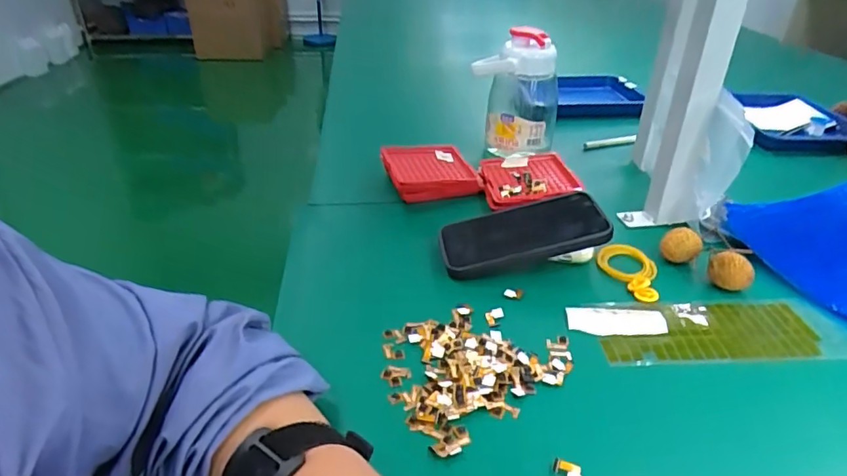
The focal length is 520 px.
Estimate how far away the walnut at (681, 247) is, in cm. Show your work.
Edges: (659, 244), (703, 244)
Actual size ≈ 4.4 cm
Apparent size = 703 − 659 = 44 px
Depth = focal length × actual size / apparent size = 520 × 4.4 / 44 = 52.0 cm
